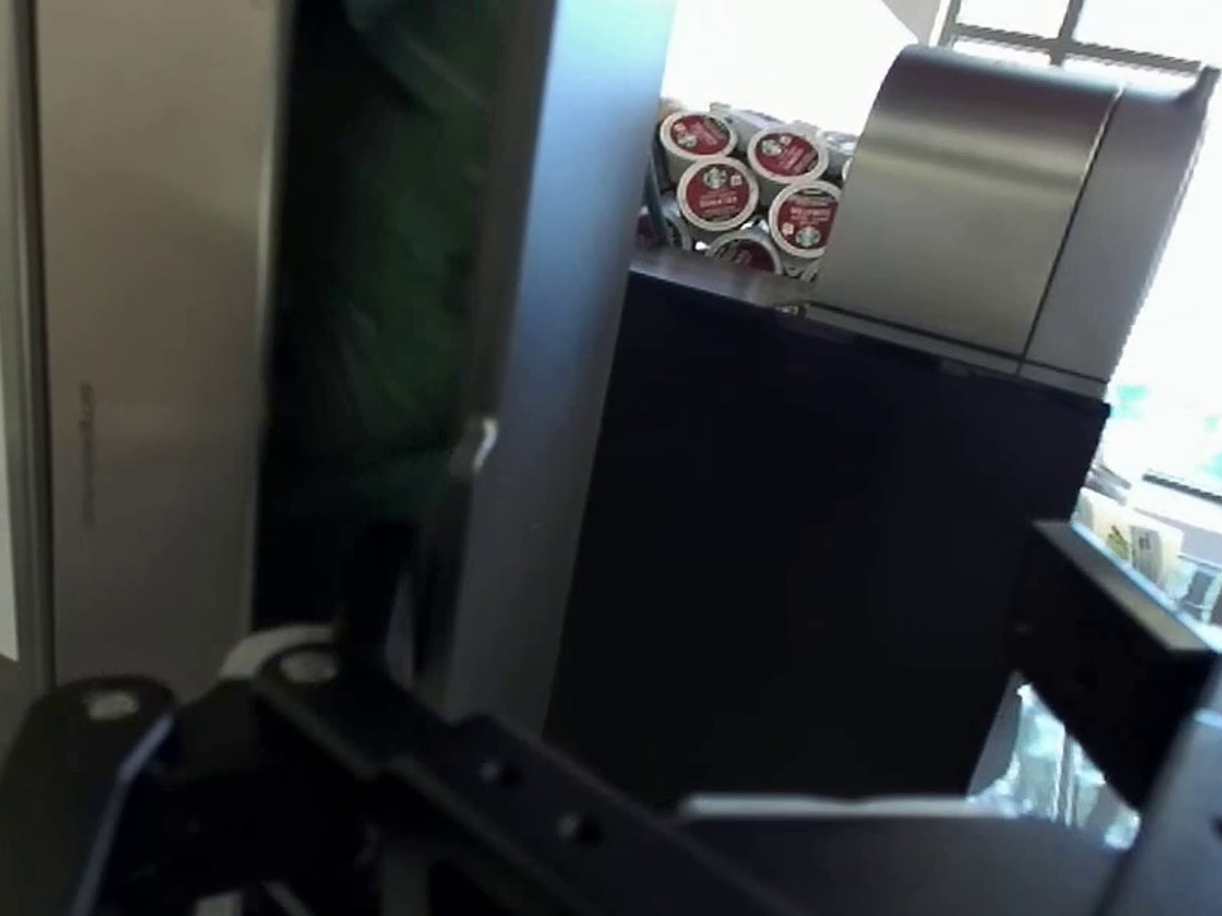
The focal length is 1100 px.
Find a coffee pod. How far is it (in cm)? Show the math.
Position in the image: (714, 186)
Opposite edges: (681, 213), (752, 177)
Apparent span = sqrt((752 - 681)^2 + (213 - 177)^2) = 80 px
Real span ≈ 4.9 cm
Distance from the camera = focal length * real span / apparent span = 1100 * 4.9 / 80 = 67.4 cm
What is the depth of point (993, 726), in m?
0.403
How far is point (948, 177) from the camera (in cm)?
45.1
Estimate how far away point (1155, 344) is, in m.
3.269
